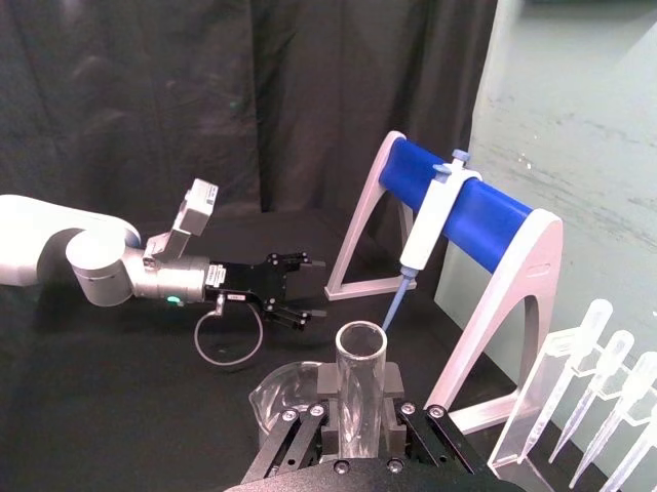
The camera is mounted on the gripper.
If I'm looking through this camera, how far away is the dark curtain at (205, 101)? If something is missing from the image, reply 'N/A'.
Approximately 77.0cm.

